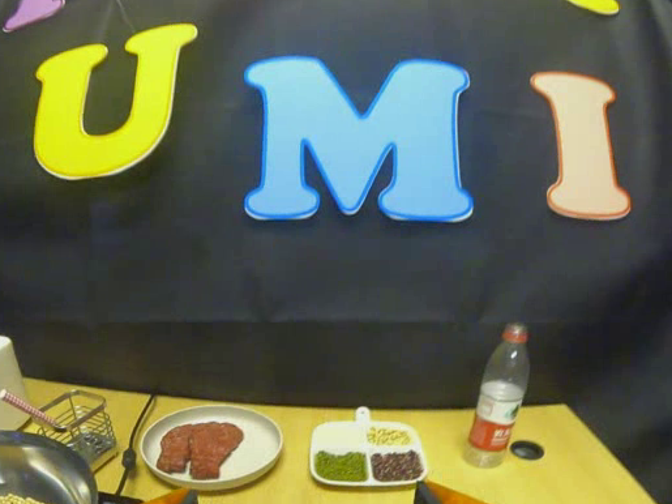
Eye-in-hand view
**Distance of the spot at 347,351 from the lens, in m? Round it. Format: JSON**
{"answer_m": 0.66}

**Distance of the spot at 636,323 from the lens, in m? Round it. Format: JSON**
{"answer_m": 0.62}

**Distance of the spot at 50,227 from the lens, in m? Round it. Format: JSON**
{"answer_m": 0.64}

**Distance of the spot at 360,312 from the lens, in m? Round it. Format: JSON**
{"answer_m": 0.65}

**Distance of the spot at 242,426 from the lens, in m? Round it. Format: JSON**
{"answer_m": 0.59}

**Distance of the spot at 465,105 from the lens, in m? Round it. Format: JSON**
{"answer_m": 0.61}

